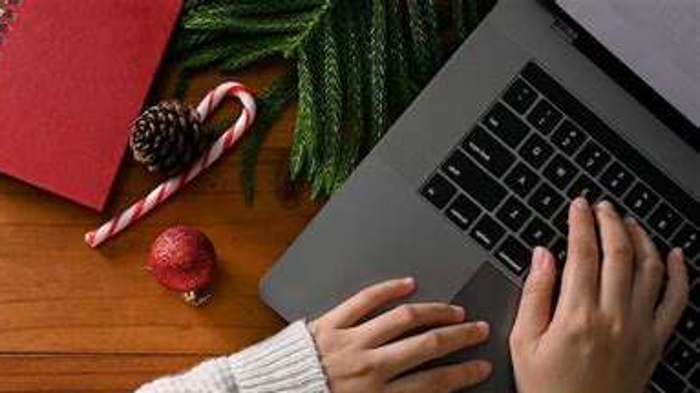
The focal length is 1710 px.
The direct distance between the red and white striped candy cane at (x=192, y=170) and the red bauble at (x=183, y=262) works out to three inches.
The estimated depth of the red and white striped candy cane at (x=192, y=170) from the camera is forty inches.
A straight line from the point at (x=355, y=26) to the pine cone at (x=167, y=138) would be five inches long.
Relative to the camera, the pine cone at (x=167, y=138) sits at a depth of thirty-nine inches.
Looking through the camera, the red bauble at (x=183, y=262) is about thirty-eight inches away.
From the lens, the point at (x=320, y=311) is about thirty-nine inches away.
